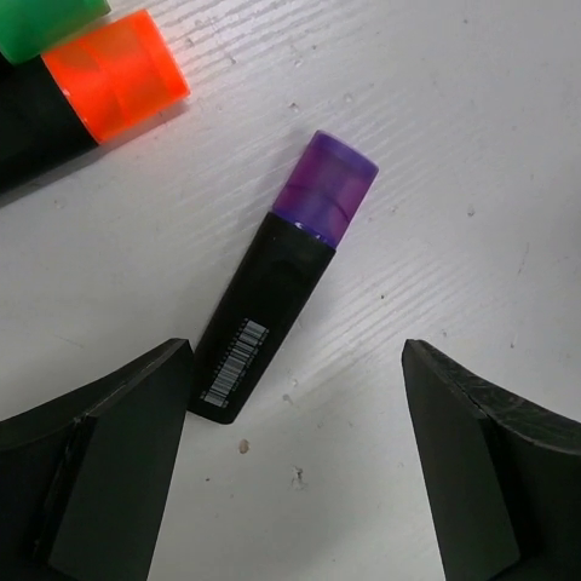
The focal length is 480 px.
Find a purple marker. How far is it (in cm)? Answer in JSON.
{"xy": [285, 291], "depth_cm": 16.0}
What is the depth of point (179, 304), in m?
0.164
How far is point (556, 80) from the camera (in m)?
0.192
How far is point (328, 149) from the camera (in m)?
0.157
